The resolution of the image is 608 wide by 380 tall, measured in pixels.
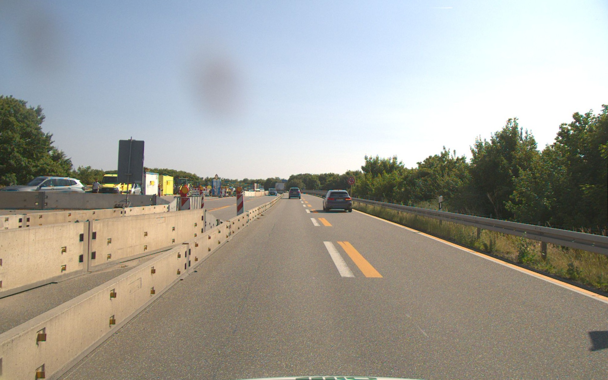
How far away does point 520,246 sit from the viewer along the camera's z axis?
512 inches

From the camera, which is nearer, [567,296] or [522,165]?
[567,296]

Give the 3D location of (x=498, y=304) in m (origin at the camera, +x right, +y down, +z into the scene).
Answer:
(2.57, 1.53, 6.94)

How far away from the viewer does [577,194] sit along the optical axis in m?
17.9

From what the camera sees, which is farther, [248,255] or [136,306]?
[248,255]

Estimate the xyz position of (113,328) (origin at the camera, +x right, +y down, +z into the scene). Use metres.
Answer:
(-1.96, 1.35, 5.14)

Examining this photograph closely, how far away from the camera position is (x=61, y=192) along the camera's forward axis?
99.8ft

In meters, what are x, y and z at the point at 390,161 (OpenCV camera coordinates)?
(11.16, -3.38, 70.16)

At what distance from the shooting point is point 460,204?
86.0 feet

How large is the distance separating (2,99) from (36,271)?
58.5 m

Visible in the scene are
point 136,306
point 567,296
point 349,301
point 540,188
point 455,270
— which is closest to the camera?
point 136,306

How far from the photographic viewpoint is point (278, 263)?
34.2ft

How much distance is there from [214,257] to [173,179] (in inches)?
2590

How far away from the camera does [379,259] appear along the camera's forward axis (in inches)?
451

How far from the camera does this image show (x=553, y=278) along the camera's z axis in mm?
9089

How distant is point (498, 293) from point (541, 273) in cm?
247

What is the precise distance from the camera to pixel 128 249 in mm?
10336

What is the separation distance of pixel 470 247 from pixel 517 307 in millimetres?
7334

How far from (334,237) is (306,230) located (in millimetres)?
2866

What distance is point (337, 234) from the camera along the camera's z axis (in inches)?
682

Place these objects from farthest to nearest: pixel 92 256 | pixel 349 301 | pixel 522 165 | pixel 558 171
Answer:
1. pixel 522 165
2. pixel 558 171
3. pixel 92 256
4. pixel 349 301

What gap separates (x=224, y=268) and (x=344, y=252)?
12.1ft

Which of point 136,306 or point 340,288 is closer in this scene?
point 136,306
